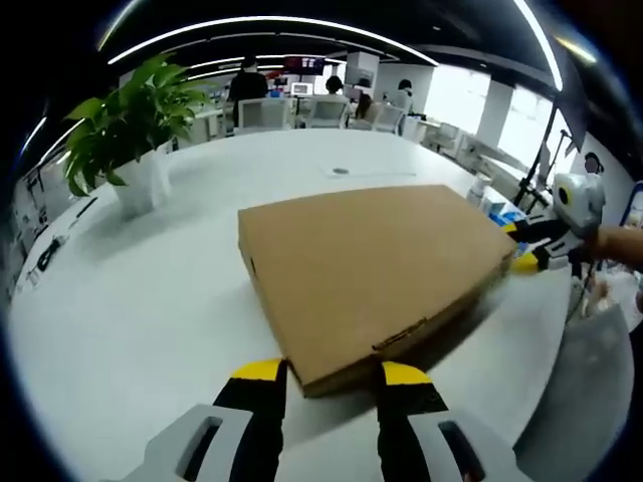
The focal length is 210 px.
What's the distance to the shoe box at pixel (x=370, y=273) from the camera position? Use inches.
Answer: I'd estimate 5 inches.
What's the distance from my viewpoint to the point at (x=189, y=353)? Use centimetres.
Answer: Its depth is about 16 centimetres.
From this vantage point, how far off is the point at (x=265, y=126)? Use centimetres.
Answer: Its depth is about 160 centimetres.
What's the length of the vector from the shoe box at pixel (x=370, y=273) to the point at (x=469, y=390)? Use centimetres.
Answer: The distance is about 18 centimetres.
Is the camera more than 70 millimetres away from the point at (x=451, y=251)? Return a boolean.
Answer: True
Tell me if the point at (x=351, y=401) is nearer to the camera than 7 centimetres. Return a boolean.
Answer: False
